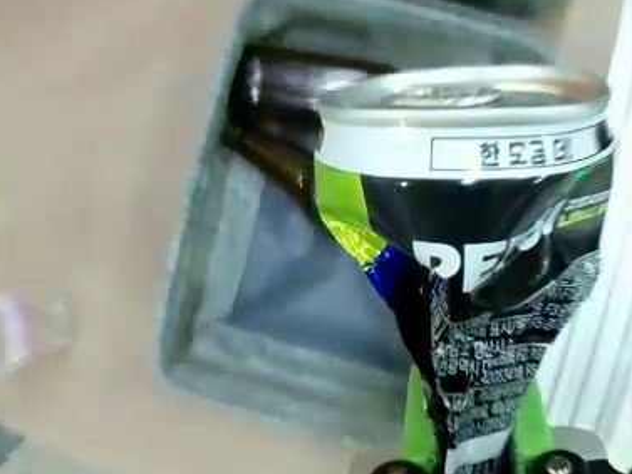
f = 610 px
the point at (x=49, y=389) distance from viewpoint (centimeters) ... 50.6
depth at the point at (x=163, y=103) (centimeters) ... 48.4
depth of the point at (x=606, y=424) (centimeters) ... 56.9
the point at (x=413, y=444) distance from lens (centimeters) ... 11.1
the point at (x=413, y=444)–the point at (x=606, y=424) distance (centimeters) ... 56.3
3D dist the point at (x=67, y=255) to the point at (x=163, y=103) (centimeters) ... 15.5
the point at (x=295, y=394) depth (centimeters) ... 42.6
